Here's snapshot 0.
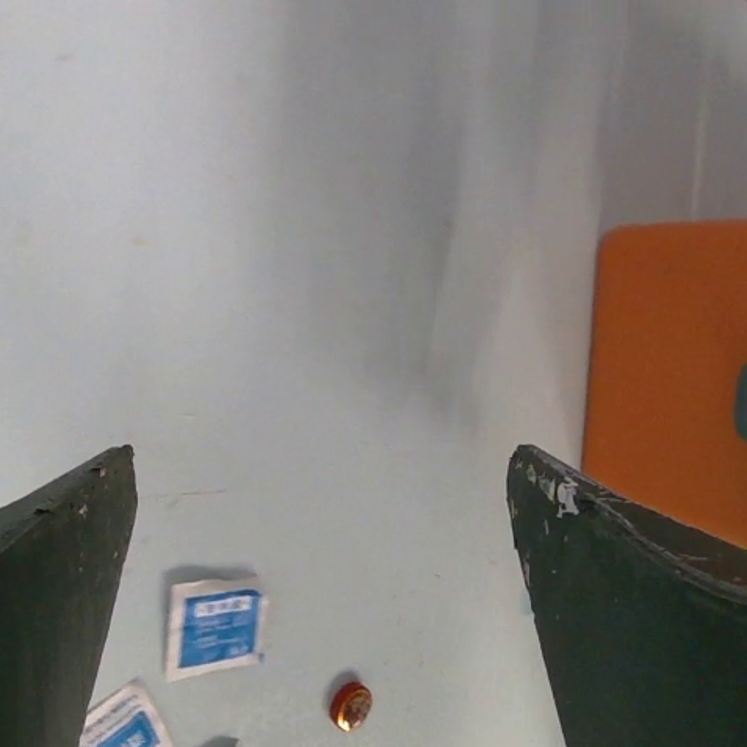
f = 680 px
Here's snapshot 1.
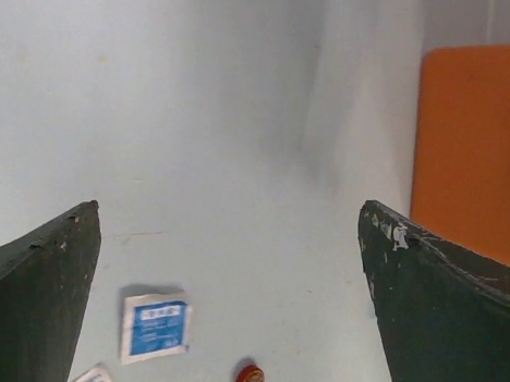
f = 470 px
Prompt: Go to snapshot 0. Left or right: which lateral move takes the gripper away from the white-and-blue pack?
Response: Right.

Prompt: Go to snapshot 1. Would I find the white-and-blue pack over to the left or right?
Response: Left.

